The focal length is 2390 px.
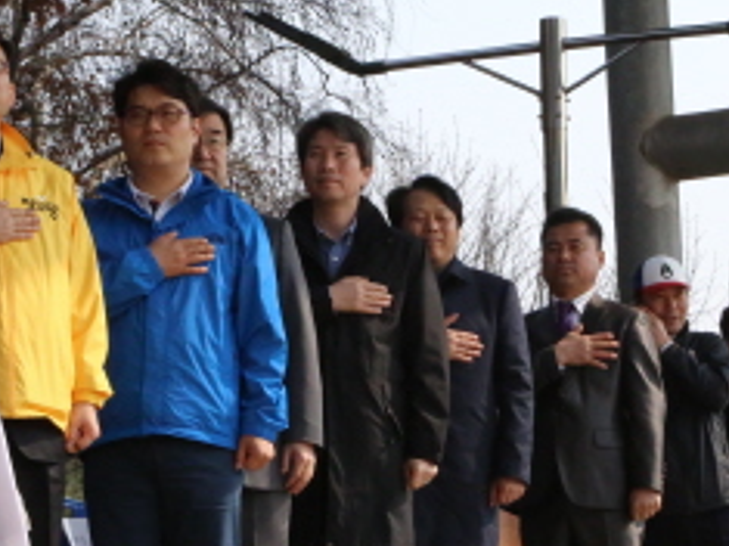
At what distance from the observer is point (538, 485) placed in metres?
7.35

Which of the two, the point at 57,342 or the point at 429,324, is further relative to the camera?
the point at 429,324

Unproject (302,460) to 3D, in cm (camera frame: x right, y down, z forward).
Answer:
(-15, 47, 598)

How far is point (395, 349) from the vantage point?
6.53 metres

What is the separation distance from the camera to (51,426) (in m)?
5.32

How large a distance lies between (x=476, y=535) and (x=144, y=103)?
162 cm

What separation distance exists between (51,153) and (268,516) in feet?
23.2

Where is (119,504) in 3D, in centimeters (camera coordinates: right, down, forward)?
(-57, 54, 562)

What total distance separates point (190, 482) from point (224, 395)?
0.24 meters

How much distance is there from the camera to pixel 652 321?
7936 mm

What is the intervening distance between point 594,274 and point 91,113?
5.53 meters

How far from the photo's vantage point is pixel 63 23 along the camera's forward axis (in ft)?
40.4

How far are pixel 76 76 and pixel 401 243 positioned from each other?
652 cm

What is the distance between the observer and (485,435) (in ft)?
22.5

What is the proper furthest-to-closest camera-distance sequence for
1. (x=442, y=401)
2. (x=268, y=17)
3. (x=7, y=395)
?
1. (x=268, y=17)
2. (x=442, y=401)
3. (x=7, y=395)

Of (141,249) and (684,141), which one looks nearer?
(141,249)

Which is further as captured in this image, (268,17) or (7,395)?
(268,17)

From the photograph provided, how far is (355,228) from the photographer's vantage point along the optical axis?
671 centimetres

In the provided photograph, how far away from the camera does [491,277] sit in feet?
23.3

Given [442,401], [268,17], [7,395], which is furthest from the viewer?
[268,17]

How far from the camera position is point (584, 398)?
24.2 feet

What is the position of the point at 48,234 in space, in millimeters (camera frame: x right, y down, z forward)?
(-720, -88, 5468)

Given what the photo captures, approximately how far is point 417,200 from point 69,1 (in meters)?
6.00
